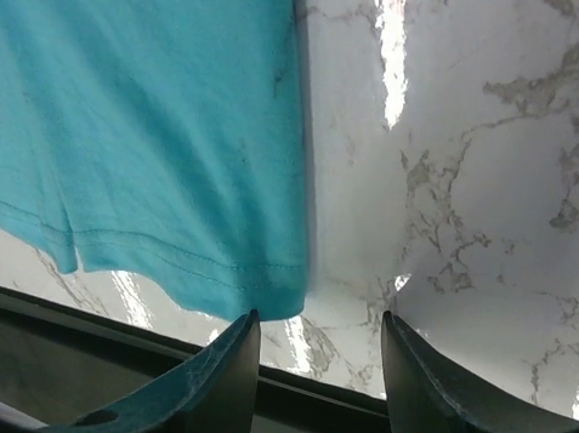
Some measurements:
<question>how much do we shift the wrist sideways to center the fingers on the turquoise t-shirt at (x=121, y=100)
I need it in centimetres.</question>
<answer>Something like 5.8cm left.</answer>
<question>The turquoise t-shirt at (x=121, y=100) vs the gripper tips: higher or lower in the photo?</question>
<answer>The turquoise t-shirt at (x=121, y=100) is higher in the photo.</answer>
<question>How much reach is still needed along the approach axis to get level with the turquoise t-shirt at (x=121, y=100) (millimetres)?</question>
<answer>Close to 47mm.</answer>
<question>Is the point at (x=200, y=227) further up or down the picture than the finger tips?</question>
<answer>The point at (x=200, y=227) is further up in the picture.</answer>
